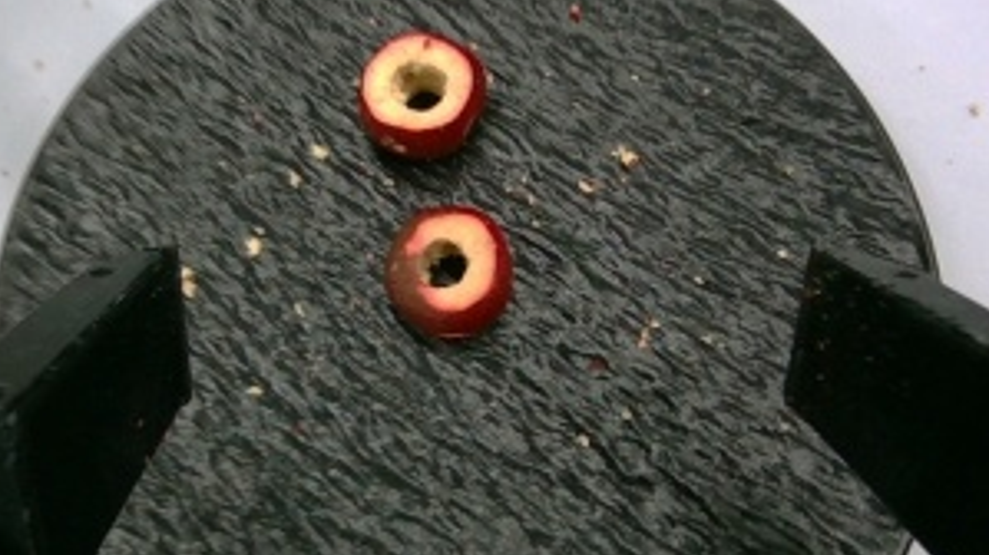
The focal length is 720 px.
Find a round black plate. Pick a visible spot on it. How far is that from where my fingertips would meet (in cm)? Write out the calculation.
Where the fingertips would meet: pixel (478, 265), depth ≈ 11.2 cm
Round black plate: pixel (567, 467), depth ≈ 15.3 cm
Ahead = object depth - fingertip depth = 15.3 - 11.2 = 4.1 cm
Right of the fingertips ≈ 2.2 cm
Down from the fingertips ≈ 4.6 cm
Straight-line distance = √(ahead² + right² + down²) = √(4.1² + 2.2² + 4.6²) = 6.5 cm
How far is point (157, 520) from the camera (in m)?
0.15
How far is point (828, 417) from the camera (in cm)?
9.2
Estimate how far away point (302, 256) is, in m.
0.18
